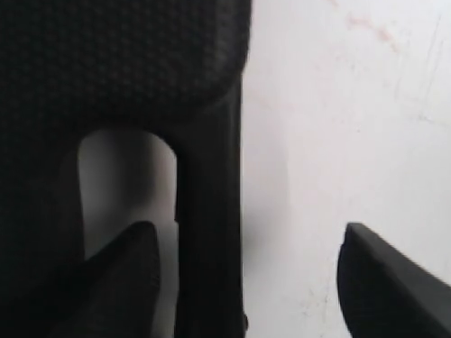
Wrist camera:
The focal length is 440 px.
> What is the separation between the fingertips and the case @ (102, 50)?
~7.1 cm
